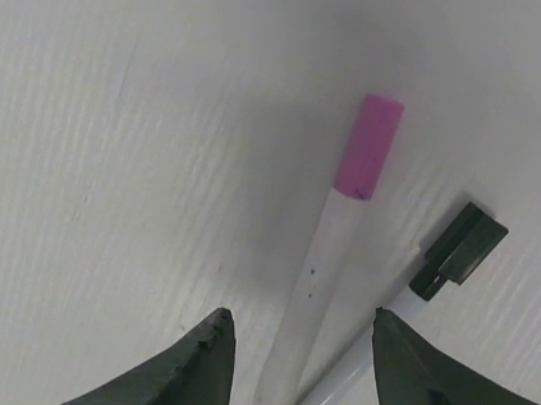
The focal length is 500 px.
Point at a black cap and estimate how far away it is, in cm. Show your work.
Pixel: (473, 234)
Edges: (420, 295), (489, 216)
Size in pixels = √((489 - 420)² + (295 - 216)²) = 105 px
Physical size ≈ 3.3 cm
Distance from the camera = focal length × physical size / size in pixels = 500 × 3.3 / 105 = 15.7 cm
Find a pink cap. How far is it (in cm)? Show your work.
Pixel: (379, 113)
Edges: (351, 197), (385, 97)
Size in pixels = √((385 - 351)² + (197 - 97)²) = 106 px
Physical size ≈ 3.1 cm
Distance from the camera = focal length × physical size / size in pixels = 500 × 3.1 / 106 = 14.6 cm
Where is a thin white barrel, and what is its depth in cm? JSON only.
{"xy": [353, 364], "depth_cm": 17.8}
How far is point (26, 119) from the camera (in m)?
0.155
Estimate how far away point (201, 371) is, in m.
0.102
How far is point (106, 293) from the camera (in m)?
0.173
